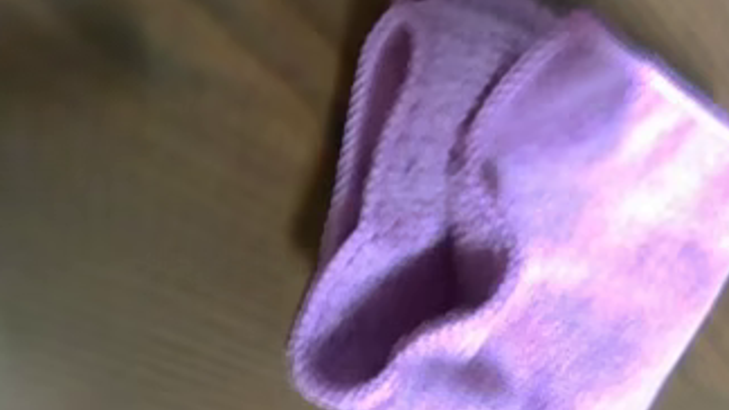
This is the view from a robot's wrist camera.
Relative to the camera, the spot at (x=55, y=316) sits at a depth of 6.5 inches.
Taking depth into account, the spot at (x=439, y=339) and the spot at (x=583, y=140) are 2.4 inches apart.
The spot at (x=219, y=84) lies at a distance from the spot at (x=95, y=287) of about 2.1 inches.
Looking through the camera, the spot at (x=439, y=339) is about 6.2 inches away.
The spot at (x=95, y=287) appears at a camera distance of 6.6 inches.
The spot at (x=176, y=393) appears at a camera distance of 7.2 inches.
